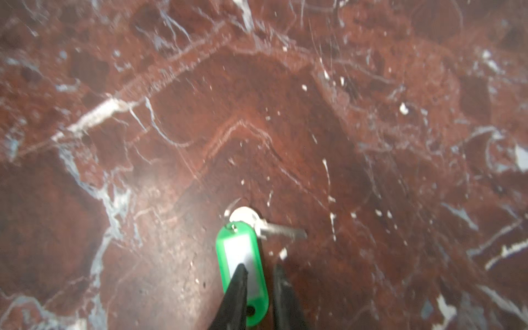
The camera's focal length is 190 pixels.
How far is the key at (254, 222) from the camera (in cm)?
10.6
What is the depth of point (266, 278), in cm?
10.1
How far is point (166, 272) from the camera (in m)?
0.102
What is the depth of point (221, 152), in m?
0.115
